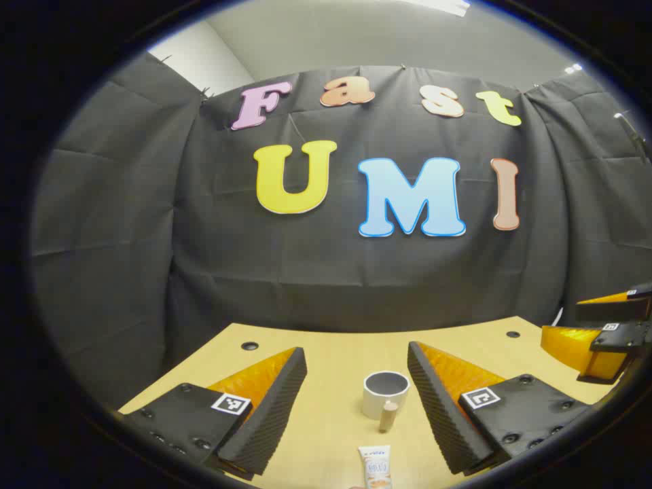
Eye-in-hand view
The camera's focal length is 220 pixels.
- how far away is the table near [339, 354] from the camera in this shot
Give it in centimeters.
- roughly 54.0 cm
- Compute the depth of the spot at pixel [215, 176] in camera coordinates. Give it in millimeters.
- roughly 746 mm
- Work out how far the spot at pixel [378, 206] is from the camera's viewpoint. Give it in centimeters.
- roughly 65.0 cm
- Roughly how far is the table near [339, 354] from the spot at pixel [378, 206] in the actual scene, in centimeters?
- roughly 51.3 cm
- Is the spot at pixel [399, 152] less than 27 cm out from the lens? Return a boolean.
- false
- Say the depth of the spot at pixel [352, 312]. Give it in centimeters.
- roughly 65.9 cm
